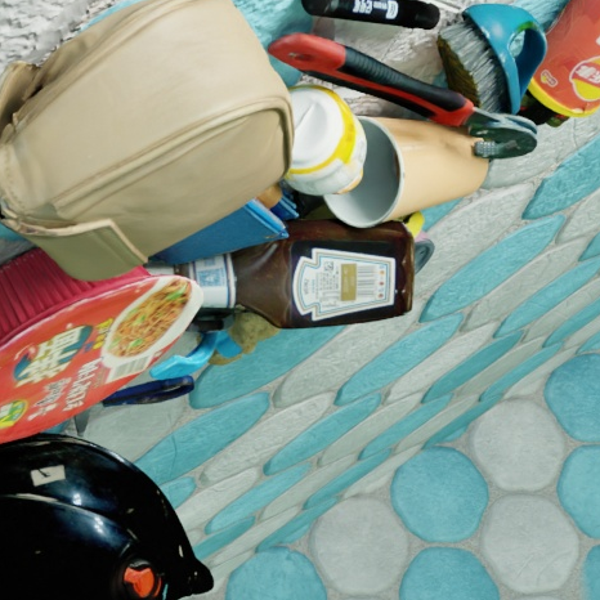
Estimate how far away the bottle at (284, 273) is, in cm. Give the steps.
Opposite edges: (155, 270), (415, 270)
True size across the line of sight ≈ 19.0 cm
Apparent size = 415 - 155 = 260 px
Focal length ≈ 1180 px
Depth = focal length · true size / apparent size = 1180 · 19.0 / 260 = 86.2 cm
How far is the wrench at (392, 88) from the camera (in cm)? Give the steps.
Opposite edges: (271, 44), (533, 149)
True size across the line of sight ≈ 18.4 cm
Apparent size = √((533 - 271)² + (149 - 44)²) = 282 px
Depth = focal length · true size / apparent size = 1180 · 18.4 / 282 = 77.0 cm
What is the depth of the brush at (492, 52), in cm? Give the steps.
Opposite edges: (492, 3), (492, 112)
True size across the line of sight ≈ 7.6 cm
Apparent size = 112 - 3 = 109 px
Depth = focal length · true size / apparent size = 1180 · 7.6 / 109 = 82.3 cm
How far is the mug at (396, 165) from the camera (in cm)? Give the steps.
Opposite edges: (325, 201), (489, 161)
True size across the line of sight ≈ 12.4 cm
Apparent size = √((489 - 325)² + (201 - 161)²) = 169 px
Depth = focal length · true size / apparent size = 1180 · 12.4 / 169 = 86.6 cm
